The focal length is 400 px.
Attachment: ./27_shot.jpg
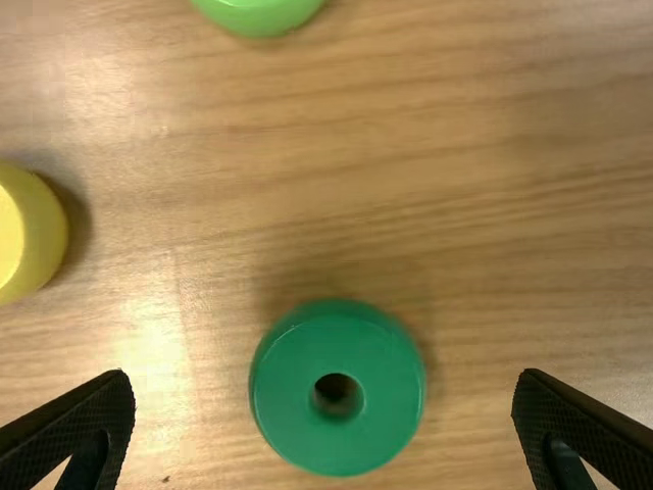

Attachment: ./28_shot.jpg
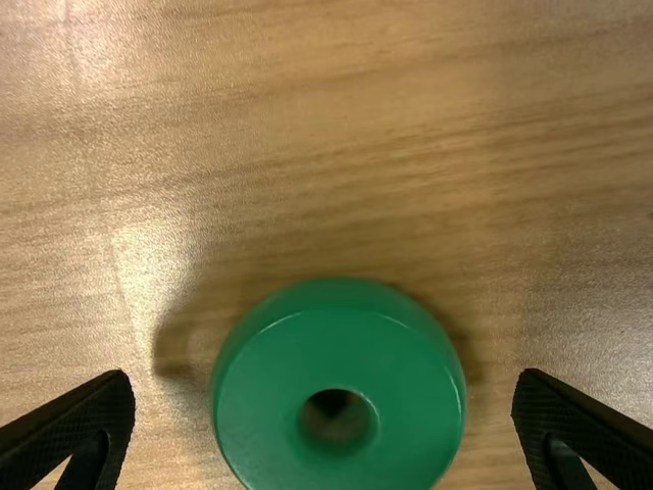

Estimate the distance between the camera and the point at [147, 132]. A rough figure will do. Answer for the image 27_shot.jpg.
0.14 m
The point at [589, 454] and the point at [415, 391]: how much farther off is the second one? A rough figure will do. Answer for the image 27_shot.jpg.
0.06 m
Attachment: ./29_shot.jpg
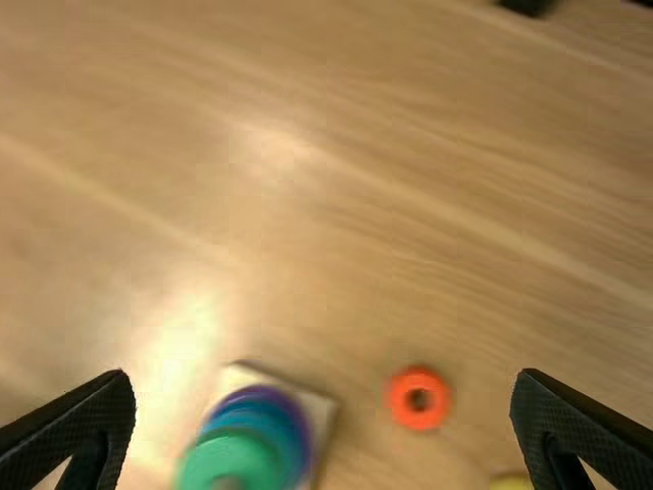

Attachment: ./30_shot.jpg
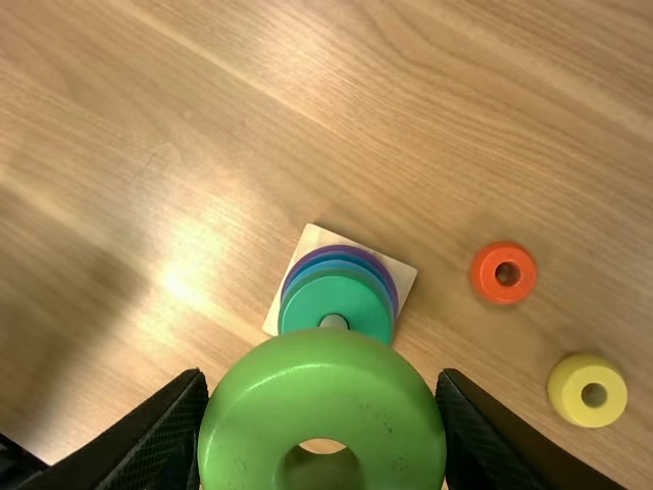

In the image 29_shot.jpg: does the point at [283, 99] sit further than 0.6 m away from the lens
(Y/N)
N
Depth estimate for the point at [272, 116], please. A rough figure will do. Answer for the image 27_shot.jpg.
0.14 m
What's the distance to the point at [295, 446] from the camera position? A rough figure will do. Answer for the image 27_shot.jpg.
0.13 m
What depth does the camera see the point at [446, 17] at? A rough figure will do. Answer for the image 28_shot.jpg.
0.09 m
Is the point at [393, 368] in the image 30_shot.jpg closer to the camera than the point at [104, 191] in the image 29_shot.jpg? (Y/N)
Y
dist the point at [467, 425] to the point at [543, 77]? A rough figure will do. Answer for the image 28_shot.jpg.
0.09 m
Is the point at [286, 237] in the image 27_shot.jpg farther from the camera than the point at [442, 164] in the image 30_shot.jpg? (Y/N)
N
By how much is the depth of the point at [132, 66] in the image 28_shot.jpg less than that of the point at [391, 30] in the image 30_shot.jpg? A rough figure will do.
0.20 m
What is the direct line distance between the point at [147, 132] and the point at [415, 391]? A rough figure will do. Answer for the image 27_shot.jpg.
0.13 m
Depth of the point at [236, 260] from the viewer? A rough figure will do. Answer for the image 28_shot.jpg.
0.10 m
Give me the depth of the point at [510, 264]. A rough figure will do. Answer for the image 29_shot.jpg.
0.30 m
